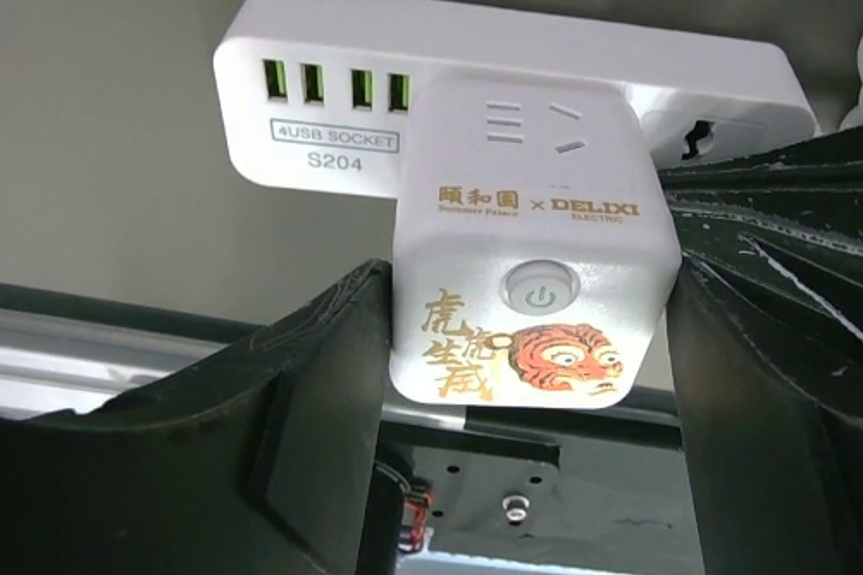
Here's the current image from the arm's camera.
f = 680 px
<question>On the horizontal interval spanning the centers of the plug at x=538, y=255 and the long white power strip at x=322, y=68, which end, left or right, is the long white power strip at x=322, y=68 at?</question>
<answer>left</answer>
<question>Which direction, left or right from the camera's perspective, does the long white power strip at x=322, y=68 travel if someone pushes it directly away from the plug at x=538, y=255?</question>
<answer>left</answer>
